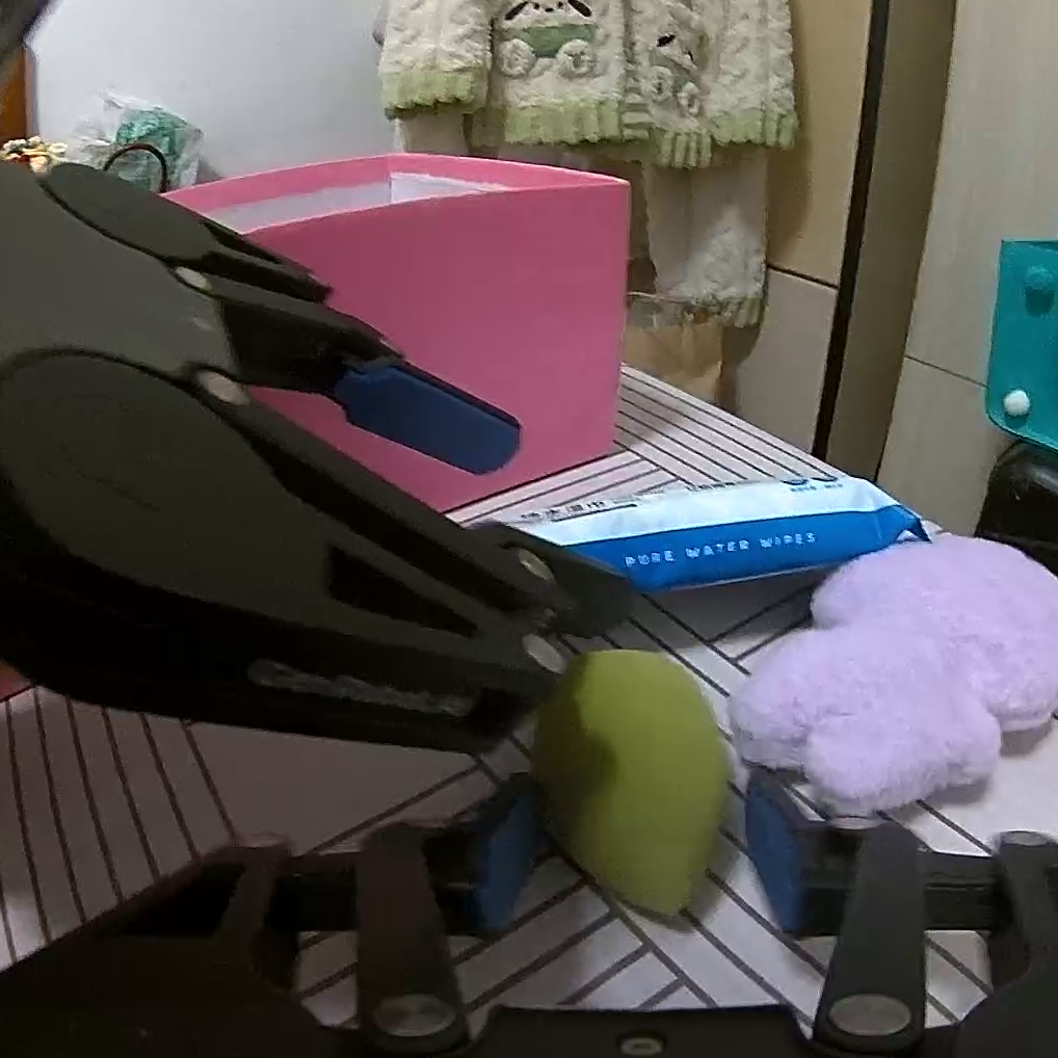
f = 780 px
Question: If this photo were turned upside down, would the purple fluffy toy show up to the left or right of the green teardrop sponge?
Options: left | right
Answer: left

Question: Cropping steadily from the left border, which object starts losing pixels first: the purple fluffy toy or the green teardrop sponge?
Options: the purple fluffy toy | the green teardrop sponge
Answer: the green teardrop sponge

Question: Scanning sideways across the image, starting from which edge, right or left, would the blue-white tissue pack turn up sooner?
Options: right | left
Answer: right

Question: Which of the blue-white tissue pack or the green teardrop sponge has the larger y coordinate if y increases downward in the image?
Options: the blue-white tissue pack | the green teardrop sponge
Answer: the green teardrop sponge

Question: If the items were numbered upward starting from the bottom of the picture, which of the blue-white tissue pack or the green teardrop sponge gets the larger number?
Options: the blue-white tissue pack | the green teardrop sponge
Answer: the blue-white tissue pack

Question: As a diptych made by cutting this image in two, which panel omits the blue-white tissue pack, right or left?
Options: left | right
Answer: left

